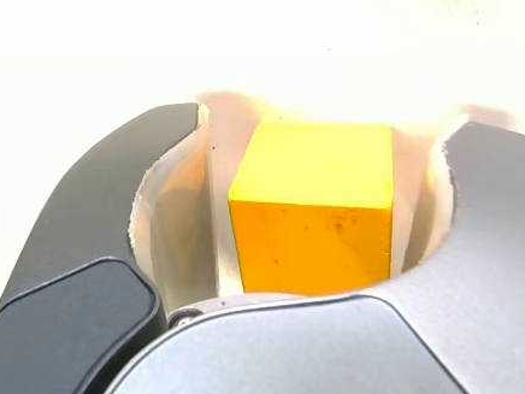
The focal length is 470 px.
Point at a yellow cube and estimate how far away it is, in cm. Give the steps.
Location: (312, 188)
Opposite edges: (230, 209), (391, 209)
Span in the image = 391 − 230 = 161 px
Physical span ≈ 3.8 cm
Distance from the camera = focal length × physical span / span in the image = 470 × 3.8 / 161 = 11.1 cm
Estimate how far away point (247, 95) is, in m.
0.15
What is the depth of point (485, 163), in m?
0.08
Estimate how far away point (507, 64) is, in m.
0.12
